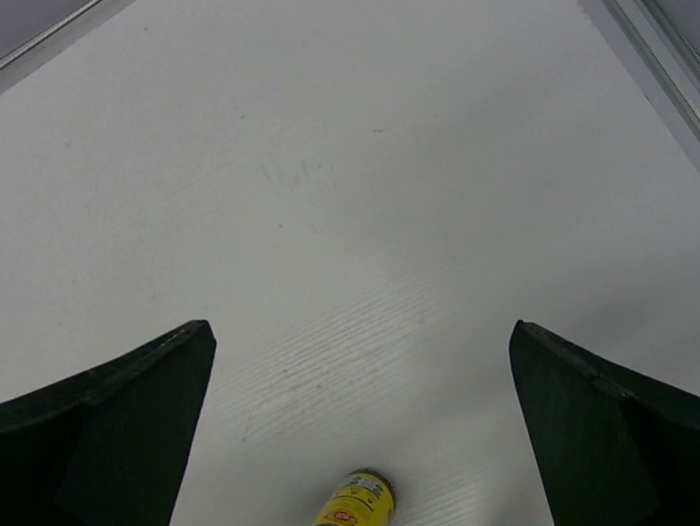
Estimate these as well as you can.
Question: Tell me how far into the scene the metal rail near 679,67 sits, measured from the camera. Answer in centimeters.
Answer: ~37.3 centimeters.

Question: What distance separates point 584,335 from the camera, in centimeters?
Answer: ~34.2 centimeters.

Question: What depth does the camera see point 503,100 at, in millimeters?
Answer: ~375 millimeters.

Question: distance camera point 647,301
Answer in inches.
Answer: ~13.2 inches.

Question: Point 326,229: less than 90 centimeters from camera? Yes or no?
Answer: Yes.

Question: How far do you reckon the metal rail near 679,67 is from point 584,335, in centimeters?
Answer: ~22.2 centimeters.

